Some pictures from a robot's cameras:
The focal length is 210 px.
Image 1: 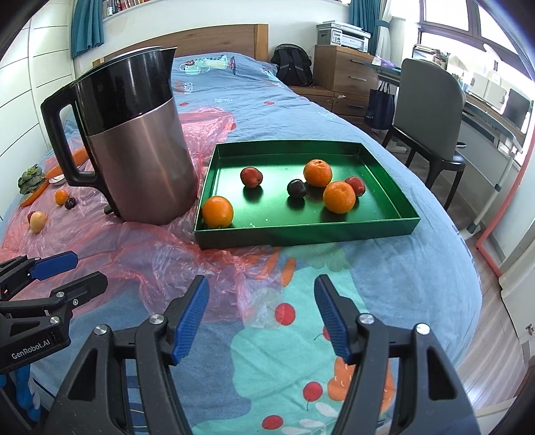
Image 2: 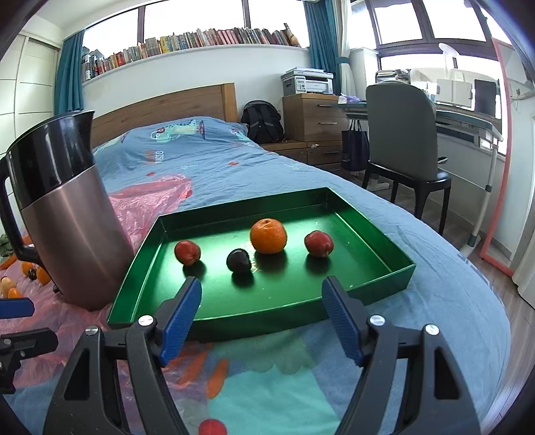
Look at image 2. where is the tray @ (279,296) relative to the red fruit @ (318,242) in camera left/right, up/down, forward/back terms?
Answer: Left 4.5 cm, down 5.2 cm, back 2.5 cm.
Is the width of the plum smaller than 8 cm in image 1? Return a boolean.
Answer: True
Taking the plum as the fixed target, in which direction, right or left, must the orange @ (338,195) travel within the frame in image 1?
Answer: Left.
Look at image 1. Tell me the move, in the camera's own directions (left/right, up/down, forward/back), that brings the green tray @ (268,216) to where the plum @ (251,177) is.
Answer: Left 2.3 cm, up 5.8 cm, forward 2.2 cm.
